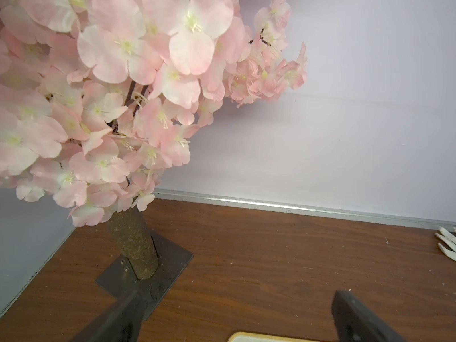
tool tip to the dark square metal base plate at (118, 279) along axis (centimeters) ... 19
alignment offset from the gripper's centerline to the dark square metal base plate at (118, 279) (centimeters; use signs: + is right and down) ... [-23, 25]
